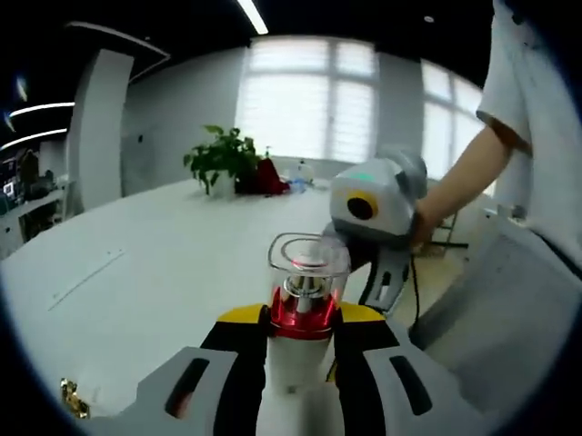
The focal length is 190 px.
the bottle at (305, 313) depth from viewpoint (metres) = 0.085
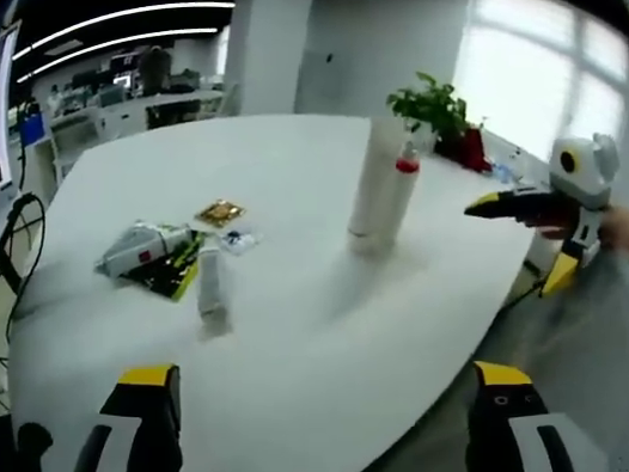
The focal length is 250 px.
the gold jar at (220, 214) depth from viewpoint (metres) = 0.382
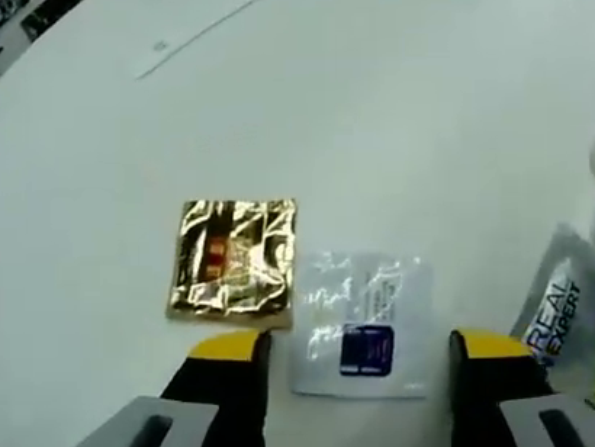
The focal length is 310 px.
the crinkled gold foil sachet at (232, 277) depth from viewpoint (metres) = 0.144
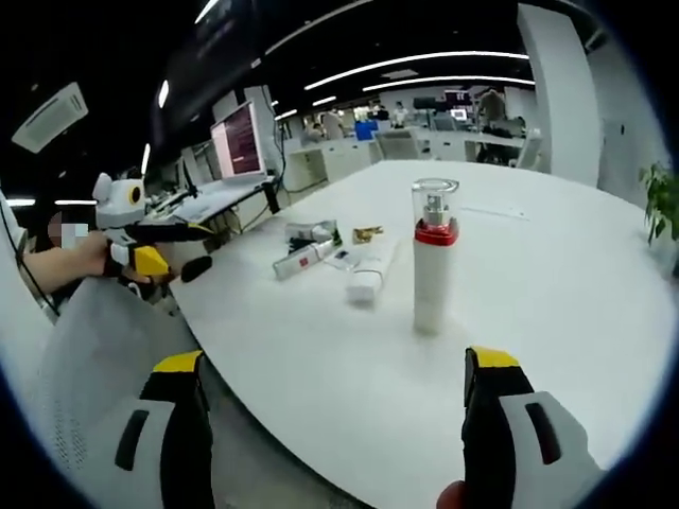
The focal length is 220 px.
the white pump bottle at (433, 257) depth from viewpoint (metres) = 0.185
